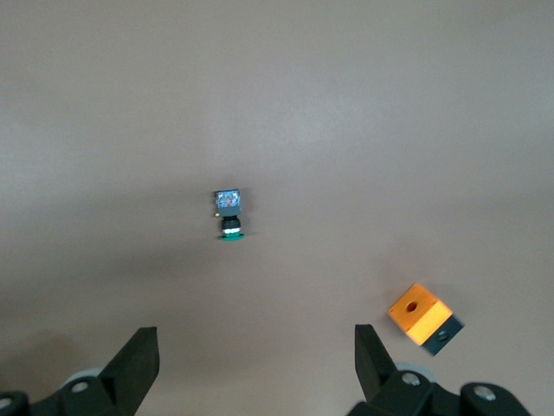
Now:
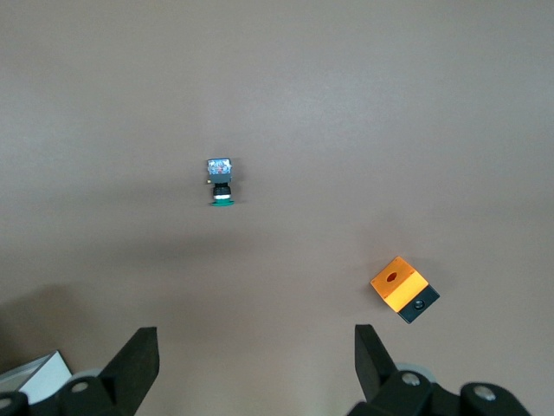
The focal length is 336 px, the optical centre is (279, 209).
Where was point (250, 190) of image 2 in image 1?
[260, 221]
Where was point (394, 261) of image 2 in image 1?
[411, 288]
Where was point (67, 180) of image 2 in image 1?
[64, 218]
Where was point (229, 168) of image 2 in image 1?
[239, 200]
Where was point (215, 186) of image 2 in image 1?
[223, 219]
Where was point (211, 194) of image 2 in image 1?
[220, 227]
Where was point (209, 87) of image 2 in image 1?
[215, 115]
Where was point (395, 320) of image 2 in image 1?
[417, 352]
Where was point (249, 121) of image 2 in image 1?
[258, 150]
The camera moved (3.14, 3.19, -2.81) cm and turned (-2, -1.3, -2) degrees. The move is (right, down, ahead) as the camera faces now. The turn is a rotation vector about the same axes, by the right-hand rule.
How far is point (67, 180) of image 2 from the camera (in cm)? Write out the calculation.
In image 1: (64, 218)
Lens distortion: small
With the camera's turn undone = (64, 218) rotated by (2, 1.3, 2) degrees = (75, 199)
Disparity in y = 199 - 180 = 19 px
Pixels from centre = 199 - 209 = -10 px
Depth = (focal length * move down - pixels from centre * move ahead) / disparity = (336 * 3.19 - (-10) * (-2.81)) / 19 = (1071.84 - 28.1) / 19 = 1043.74 / 19 = 54.9 cm
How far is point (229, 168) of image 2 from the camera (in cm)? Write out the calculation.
In image 1: (239, 200)
Lens distortion: small
With the camera's turn undone = (239, 200) rotated by (2, 1.3, 2) degrees = (247, 187)
Disparity in y = 187 - 168 = 19 px
Pixels from centre = 187 - 209 = -22 px
Depth = (focal length * move down - pixels from centre * move ahead) / disparity = (336 * 3.19 - (-22) * (-2.81)) / 19 = (1071.84 - 61.82) / 19 = 1010.02 / 19 = 53.2 cm
